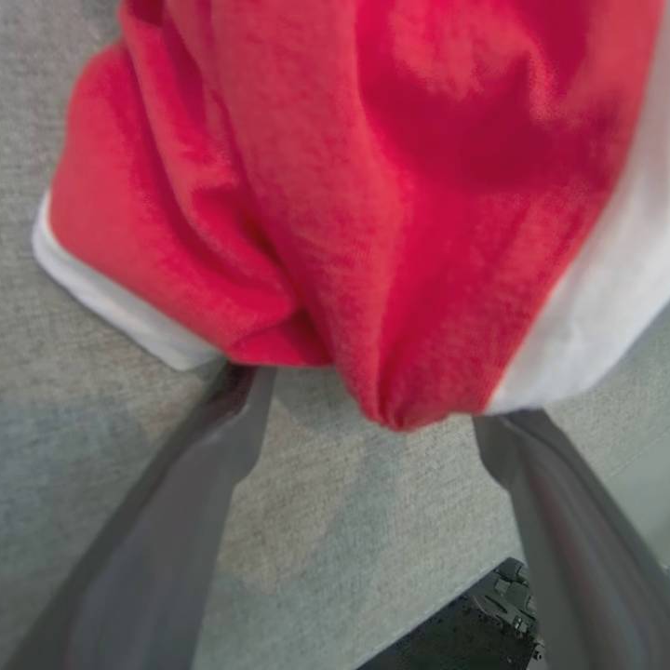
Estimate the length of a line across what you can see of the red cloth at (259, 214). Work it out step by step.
Actual size ≈ 8.4 cm
Edge pixels: (49, 214), (598, 214)
Apparent size = 598 − 49 = 549 px
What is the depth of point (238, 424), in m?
0.077
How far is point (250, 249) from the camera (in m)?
0.074
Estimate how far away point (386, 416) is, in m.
0.084
